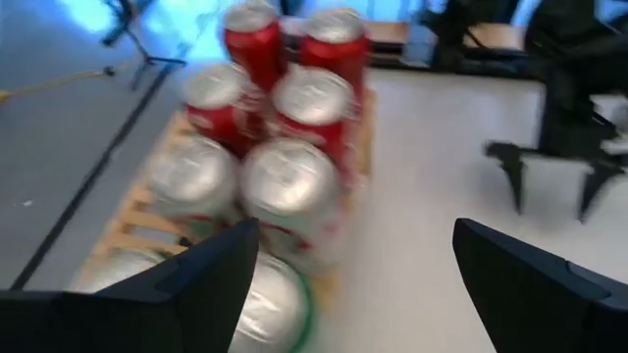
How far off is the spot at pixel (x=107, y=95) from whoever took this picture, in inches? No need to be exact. 81 inches
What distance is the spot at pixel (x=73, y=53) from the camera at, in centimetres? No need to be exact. 236 centimetres
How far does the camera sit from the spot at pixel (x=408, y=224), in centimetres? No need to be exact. 48 centimetres
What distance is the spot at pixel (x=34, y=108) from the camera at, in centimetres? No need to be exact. 209 centimetres
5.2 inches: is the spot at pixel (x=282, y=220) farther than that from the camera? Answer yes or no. yes
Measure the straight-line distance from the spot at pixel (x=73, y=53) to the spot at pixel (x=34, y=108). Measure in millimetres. 546 millimetres
